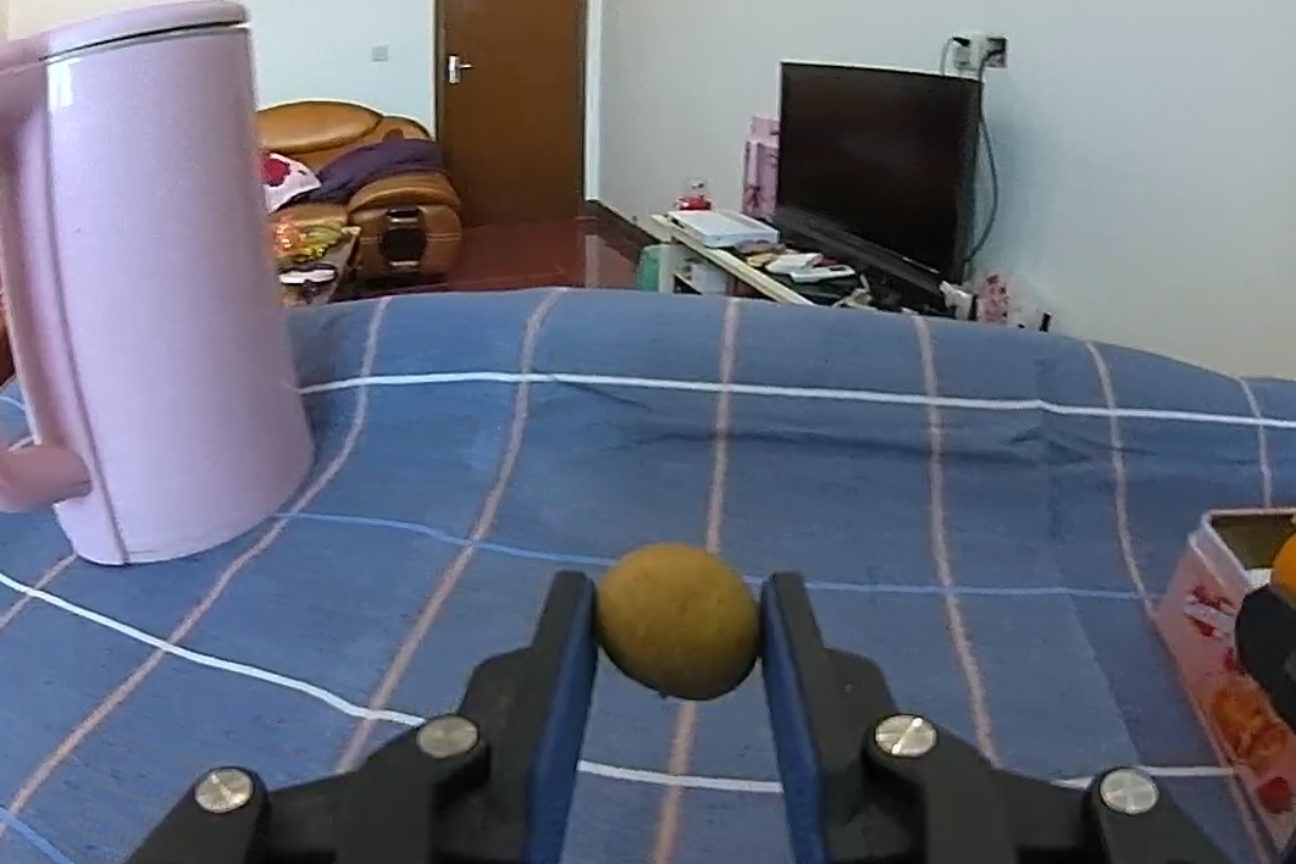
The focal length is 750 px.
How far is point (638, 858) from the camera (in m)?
0.16
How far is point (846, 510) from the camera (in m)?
0.29
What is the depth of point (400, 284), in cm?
300.5
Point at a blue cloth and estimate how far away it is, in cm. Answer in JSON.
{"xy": [820, 463], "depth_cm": 30.3}
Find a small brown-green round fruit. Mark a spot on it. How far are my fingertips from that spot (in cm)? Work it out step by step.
Where the fingertips would meet: pixel (675, 602), depth ≈ 13.1 cm
Small brown-green round fruit: pixel (677, 619), depth ≈ 10.7 cm
Forward = object depth - fingertip depth = 10.7 - 13.1 = -2.4 cm
Right of the fingertips ≈ 0.0 cm
Down from the fingertips ≈ -0.4 cm
Distance = √(forward² + right² + down²) = √((-2.4)² + 0.0² + (-0.4)²) = 2.4 cm
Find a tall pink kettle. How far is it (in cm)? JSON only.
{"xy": [136, 294], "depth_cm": 21.6}
